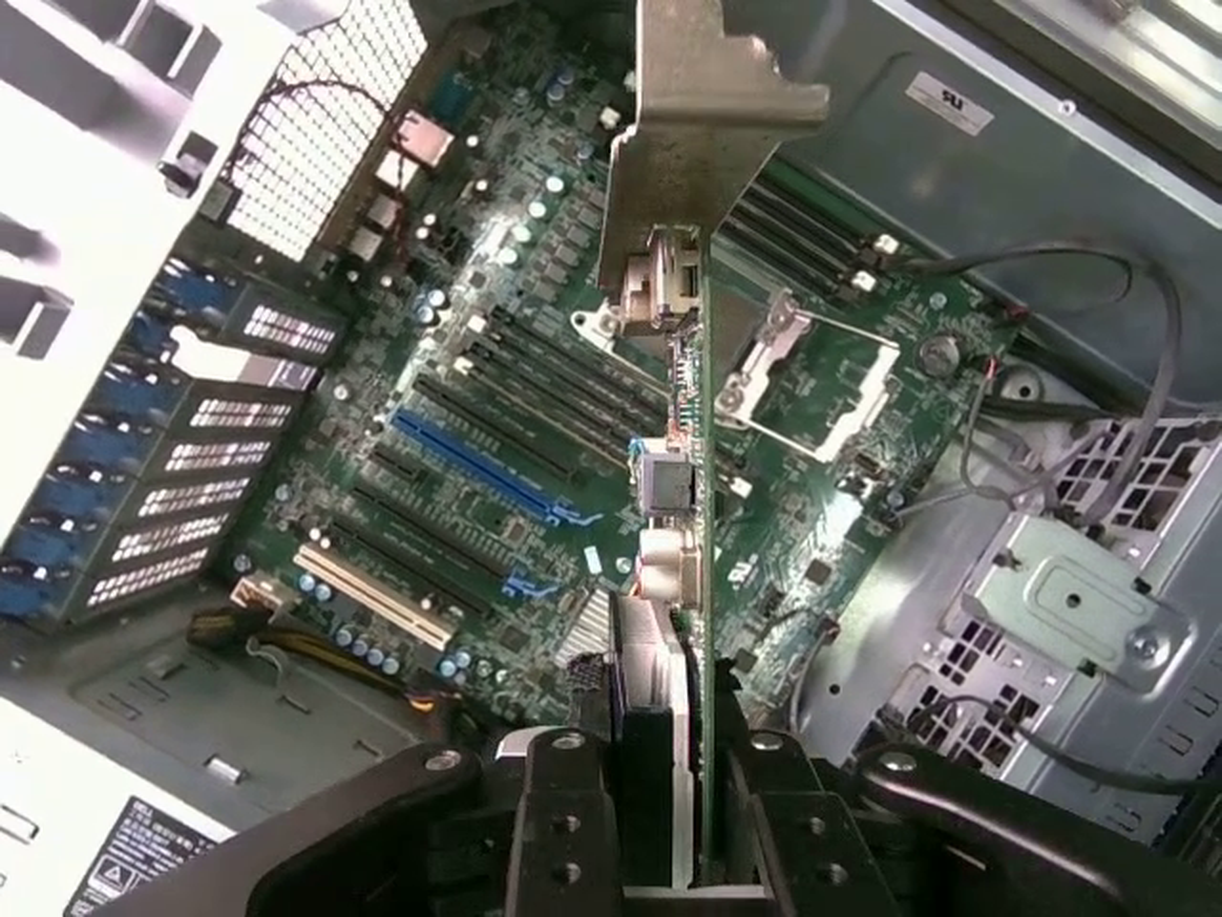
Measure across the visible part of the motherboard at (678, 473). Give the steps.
True size ≈ 29.8 cm
Endpoints: (349, 276), (859, 581)
Apparent size = √((859 - 349)² + (581 - 276)²) = 594 px
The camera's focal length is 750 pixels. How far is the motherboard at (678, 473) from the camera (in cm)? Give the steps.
Distance from the camera = focal length × true size / apparent size = 750 × 29.8 / 594 = 37.6 cm
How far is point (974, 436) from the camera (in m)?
0.393
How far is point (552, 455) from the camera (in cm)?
37.4
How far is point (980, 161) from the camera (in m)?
0.284
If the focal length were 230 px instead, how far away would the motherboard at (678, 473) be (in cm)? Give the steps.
Distance from the camera = focal length × true size / apparent size = 230 × 29.8 / 594 = 11.5 cm
